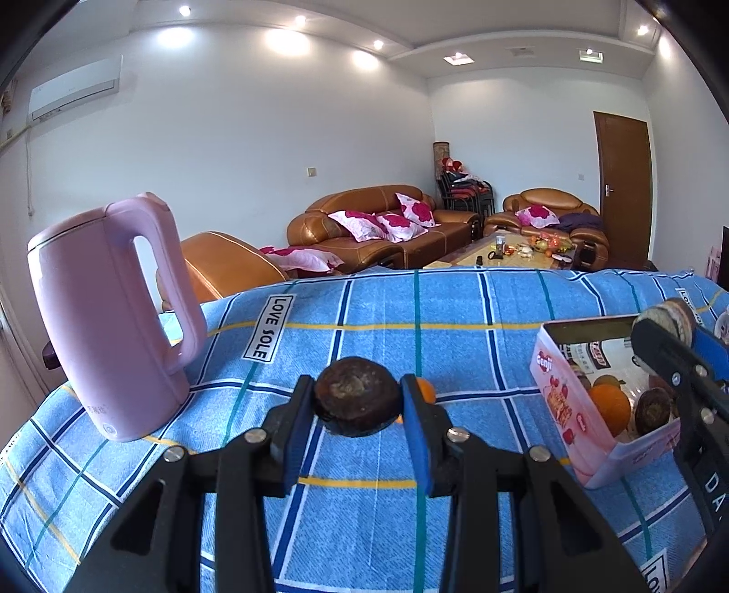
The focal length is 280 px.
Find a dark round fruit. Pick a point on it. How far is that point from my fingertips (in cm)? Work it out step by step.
Where the fingertips would meet: at (355, 384), depth ≈ 13.1 cm
Dark round fruit: at (358, 398), depth ≈ 10.6 cm
Forward = object depth − fingertip depth = 10.6 − 13.1 = -2.5 cm
Right of the fingertips ≈ 0.1 cm
Down from the fingertips ≈ -0.1 cm
Total distance = √(forward² + right² + down²) = √((-2.5)² + 0.1² + (-0.1)²) = 2.5 cm
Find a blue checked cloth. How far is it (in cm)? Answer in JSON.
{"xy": [461, 328], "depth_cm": 26.8}
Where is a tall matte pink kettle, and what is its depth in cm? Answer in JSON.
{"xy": [122, 367], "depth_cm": 18.2}
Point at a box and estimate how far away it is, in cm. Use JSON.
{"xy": [573, 421], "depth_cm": 14.1}
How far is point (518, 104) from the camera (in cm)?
265.0
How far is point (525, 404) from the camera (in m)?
0.193
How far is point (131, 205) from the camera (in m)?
0.158
